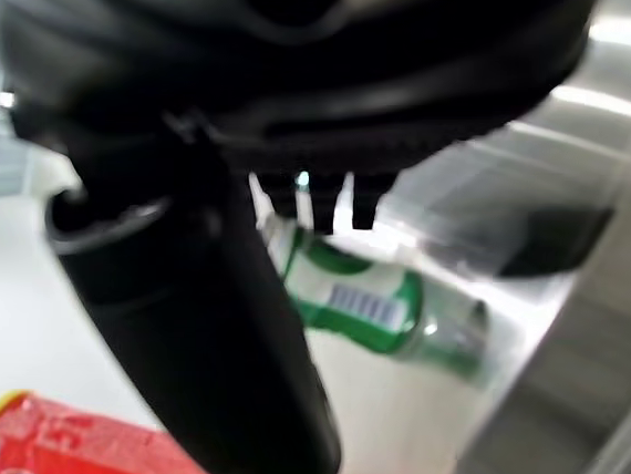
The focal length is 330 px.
pixel <630, 315> depth estimate:
5.4 inches
pixel <422, 438> distance to camera:
7.2 inches
farthest of pixel <266, 146> and pixel <548, 323>:
pixel <548, 323>
